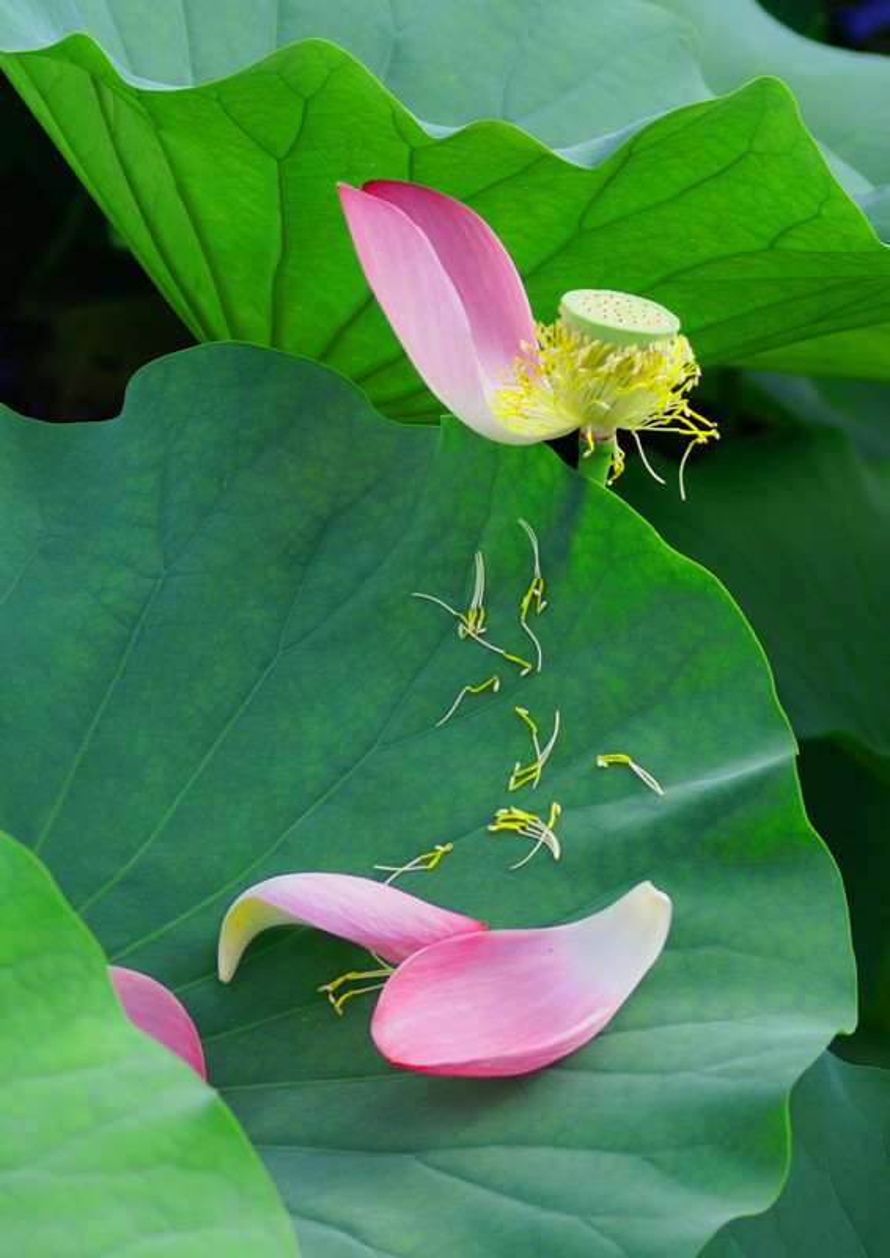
Tip to tip, the lotus seed pod measures about 1.3 in.
Seen from the camera, the lotus seed pod lies at a depth of 20.0 in.
